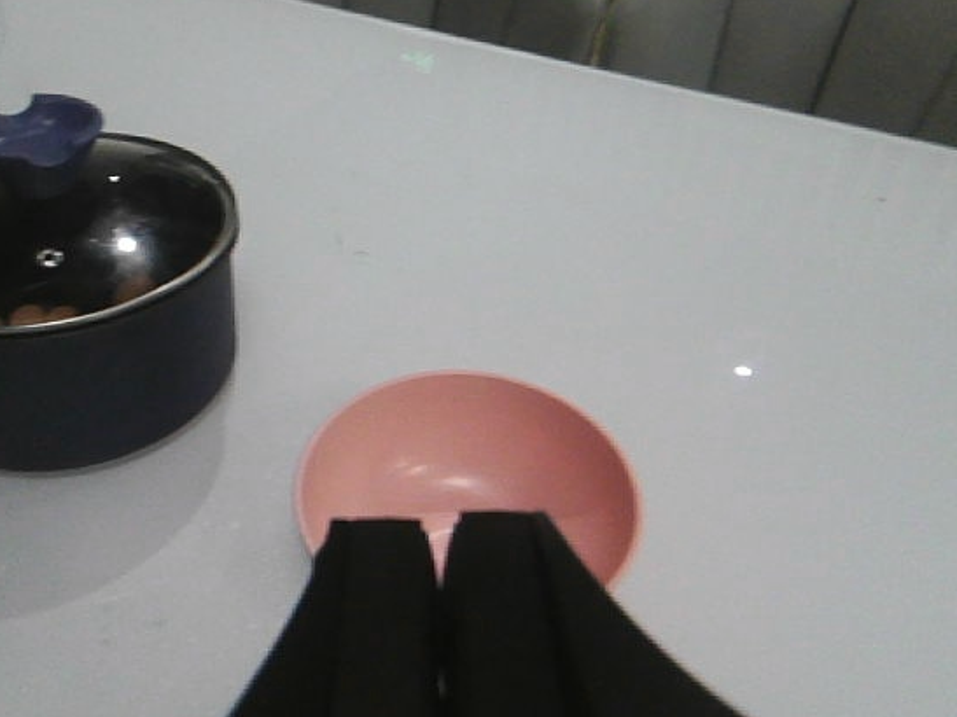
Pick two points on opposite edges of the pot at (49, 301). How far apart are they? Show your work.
True size ≈ 17.0 cm
Edge pixels: (51, 95), (51, 469)
Size in the image = 469 - 95 = 374 px
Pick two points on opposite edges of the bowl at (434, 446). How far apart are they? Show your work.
True size ≈ 13.3 cm
Edge pixels: (303, 456), (635, 487)
Size in the image = √((635 - 303)² + (487 - 456)²) = 333 px
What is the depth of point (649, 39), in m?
1.01
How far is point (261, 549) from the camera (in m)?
0.38
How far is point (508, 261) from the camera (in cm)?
57.0
